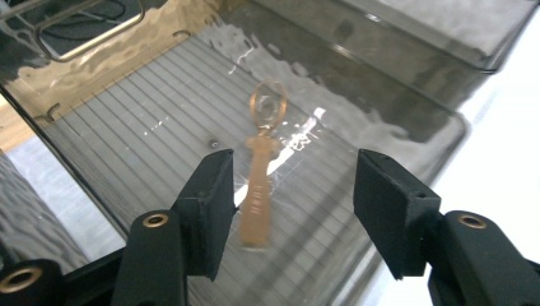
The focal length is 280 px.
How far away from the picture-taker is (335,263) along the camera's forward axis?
7.02 inches

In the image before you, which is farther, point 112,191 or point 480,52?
point 480,52

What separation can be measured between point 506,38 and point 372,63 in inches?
6.36

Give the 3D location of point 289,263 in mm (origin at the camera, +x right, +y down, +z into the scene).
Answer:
(13, 71, 177)

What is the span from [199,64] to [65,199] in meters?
0.154

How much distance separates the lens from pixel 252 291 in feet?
0.553

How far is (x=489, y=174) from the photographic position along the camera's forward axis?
0.705ft

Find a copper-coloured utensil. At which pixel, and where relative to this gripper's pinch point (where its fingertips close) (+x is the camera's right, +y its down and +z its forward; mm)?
(259, 191), offset (-17, 21, 85)

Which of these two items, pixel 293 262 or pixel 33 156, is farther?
pixel 33 156

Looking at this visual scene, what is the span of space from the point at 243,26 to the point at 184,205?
0.257 metres

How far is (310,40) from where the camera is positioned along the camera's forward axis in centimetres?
27.8

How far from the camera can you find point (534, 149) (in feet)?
0.745

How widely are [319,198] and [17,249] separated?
0.163 metres

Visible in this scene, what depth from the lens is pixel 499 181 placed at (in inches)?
8.36

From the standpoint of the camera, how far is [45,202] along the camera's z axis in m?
0.191

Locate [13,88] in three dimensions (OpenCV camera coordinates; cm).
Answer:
(-18.7, -4.7, 19.9)

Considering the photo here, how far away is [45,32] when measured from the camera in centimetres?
19.6

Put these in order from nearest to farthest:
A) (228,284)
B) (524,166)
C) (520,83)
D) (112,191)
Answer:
1. (228,284)
2. (112,191)
3. (524,166)
4. (520,83)
